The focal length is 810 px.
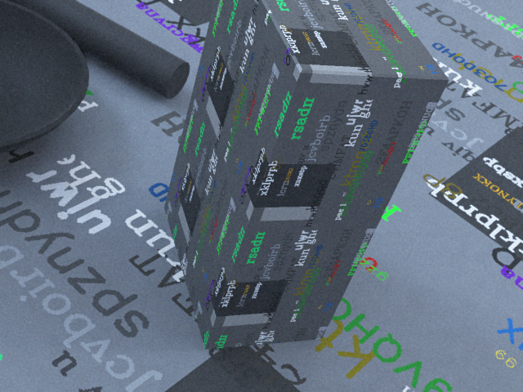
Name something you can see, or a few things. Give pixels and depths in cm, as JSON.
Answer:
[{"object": "box", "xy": [292, 159], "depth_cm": 29.1}]

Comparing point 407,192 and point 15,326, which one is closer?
point 15,326

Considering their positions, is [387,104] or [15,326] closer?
[387,104]

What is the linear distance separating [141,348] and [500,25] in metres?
0.477

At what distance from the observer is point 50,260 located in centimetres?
37.6

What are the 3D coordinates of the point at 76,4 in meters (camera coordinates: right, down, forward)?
(-0.114, -0.118, 0.496)

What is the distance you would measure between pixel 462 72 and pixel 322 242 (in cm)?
33.1

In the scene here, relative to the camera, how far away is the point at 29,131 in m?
0.422

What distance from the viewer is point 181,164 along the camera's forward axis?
1.281ft

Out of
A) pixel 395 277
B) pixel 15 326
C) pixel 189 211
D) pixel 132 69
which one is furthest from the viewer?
pixel 132 69

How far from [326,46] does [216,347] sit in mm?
151

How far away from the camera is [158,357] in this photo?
1.152 feet

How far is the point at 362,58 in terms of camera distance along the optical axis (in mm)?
279

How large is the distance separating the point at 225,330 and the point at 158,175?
117 millimetres

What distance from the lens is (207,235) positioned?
354 mm

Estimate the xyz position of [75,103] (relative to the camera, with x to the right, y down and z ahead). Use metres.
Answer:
(-0.096, -0.048, 0.416)

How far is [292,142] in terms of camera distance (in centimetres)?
28.5

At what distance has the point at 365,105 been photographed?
282 mm
